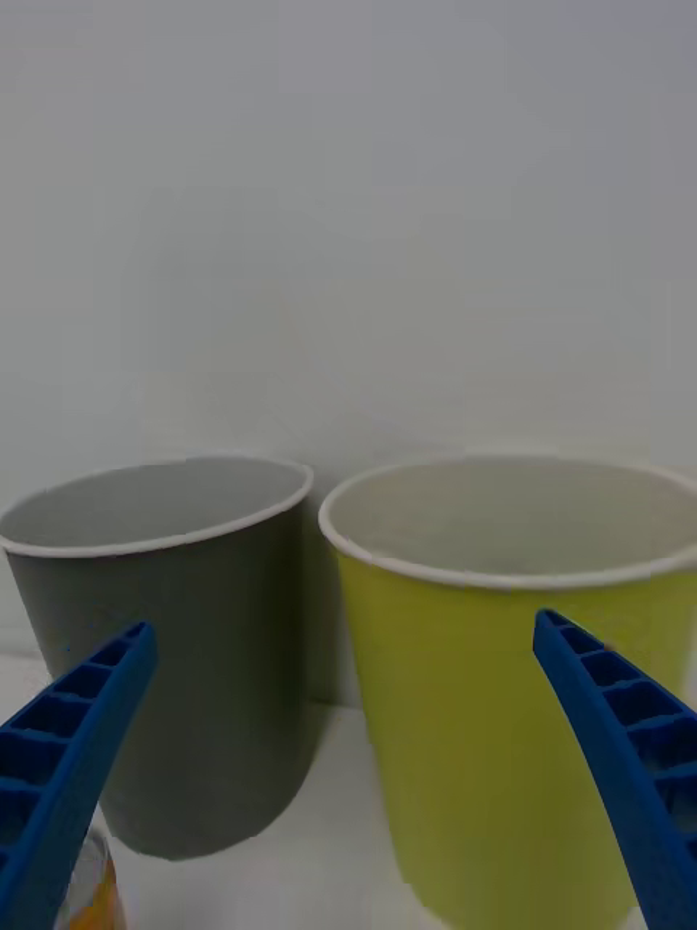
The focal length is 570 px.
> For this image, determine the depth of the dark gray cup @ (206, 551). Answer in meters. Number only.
0.305
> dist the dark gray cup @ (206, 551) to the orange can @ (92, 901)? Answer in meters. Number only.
0.152
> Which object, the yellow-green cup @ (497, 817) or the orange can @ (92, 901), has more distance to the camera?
yellow-green cup
